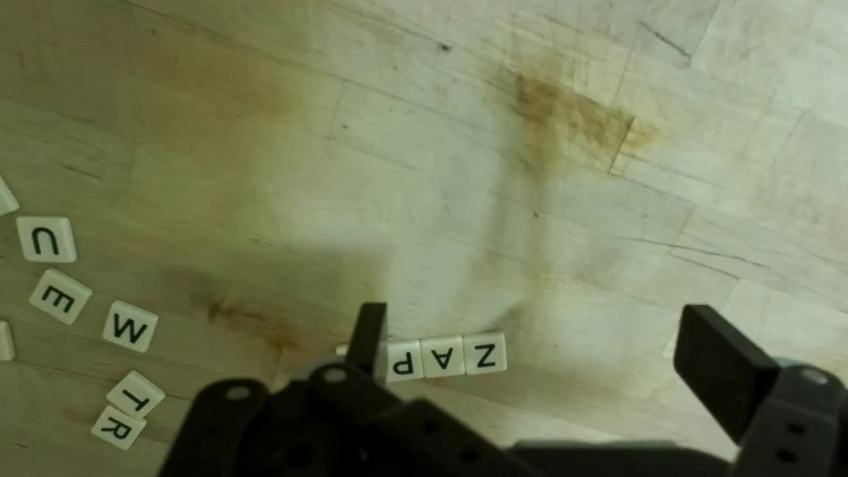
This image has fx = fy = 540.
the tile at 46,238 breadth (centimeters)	2
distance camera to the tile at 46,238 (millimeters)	216
